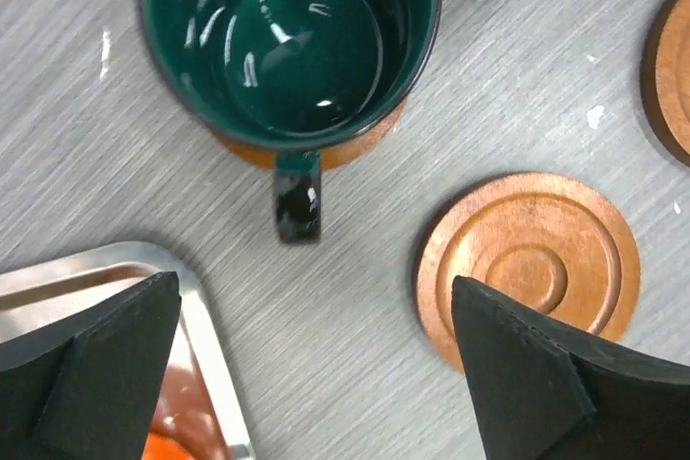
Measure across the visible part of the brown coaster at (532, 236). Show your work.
True size ~ 10.8 cm
Edge pixels: (415, 287), (635, 243)
Size in pixels = sqrt((635 - 415)**2 + (287 - 243)**2) = 224 px
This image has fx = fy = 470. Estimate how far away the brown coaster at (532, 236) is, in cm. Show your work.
Distance = focal length * true size / size in pixels = 470 * 10.8 / 224 = 22.7 cm
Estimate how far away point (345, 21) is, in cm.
21.4
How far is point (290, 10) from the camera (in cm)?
21.4
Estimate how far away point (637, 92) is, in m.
0.22
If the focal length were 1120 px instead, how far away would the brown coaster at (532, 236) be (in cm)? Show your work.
Distance = focal length * true size / size in pixels = 1120 * 10.8 / 224 = 54.0 cm
